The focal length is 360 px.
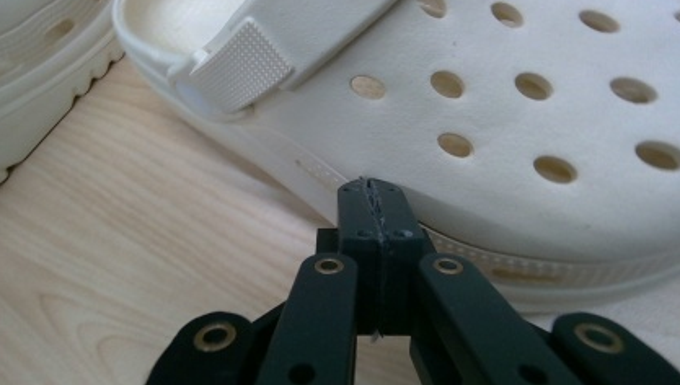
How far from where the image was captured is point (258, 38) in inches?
4.47

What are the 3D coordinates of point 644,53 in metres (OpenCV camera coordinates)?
(0.110, -0.050, 0.127)

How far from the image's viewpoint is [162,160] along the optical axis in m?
0.193

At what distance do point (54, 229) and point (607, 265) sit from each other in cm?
25.0

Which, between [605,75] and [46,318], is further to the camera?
[46,318]

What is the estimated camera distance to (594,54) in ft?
0.428

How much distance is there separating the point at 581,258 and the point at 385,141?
7.0cm

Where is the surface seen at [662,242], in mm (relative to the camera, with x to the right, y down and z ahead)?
(89, 14, 97)

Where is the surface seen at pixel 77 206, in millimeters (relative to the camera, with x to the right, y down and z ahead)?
(-145, 8, 194)

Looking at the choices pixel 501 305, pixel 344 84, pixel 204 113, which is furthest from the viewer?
pixel 204 113

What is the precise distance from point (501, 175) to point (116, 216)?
0.609 ft

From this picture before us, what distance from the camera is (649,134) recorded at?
11.1cm

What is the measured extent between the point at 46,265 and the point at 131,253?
0.051 metres

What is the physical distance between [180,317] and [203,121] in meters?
0.090

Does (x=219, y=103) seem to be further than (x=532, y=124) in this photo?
Yes

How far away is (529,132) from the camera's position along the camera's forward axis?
4.67 inches

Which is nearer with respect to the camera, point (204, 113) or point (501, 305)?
point (501, 305)

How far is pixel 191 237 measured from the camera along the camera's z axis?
0.172m

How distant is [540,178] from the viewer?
110mm

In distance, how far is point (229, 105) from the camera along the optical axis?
14.1cm

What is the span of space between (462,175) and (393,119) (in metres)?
0.031

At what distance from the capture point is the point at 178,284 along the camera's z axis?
6.46 inches

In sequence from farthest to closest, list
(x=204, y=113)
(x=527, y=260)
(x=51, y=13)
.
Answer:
(x=51, y=13) → (x=204, y=113) → (x=527, y=260)
